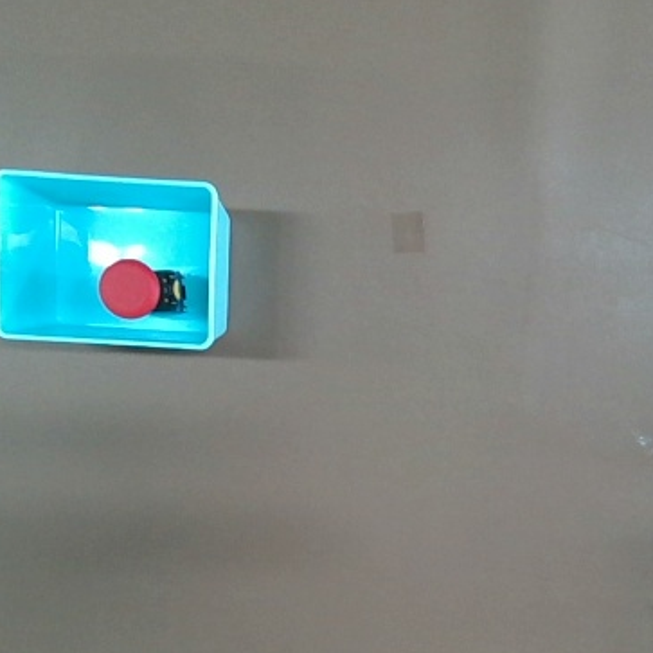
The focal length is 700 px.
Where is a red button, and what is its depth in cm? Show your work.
Pixel: (132, 285)
Edges: (99, 288), (161, 288)
Apparent size = 161 - 99 = 62 px
True size ≈ 3.9 cm
Distance = focal length * true size / apparent size = 700 * 3.9 / 62 = 44.0 cm
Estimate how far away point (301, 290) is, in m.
0.528
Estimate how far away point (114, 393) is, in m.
0.532
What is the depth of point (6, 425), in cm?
53.2
